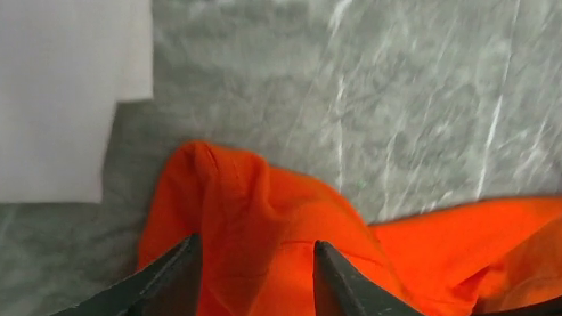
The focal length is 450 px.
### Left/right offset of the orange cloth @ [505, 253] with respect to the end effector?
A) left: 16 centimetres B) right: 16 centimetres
B) right: 16 centimetres

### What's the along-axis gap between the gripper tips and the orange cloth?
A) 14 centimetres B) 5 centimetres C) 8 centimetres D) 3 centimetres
C) 8 centimetres

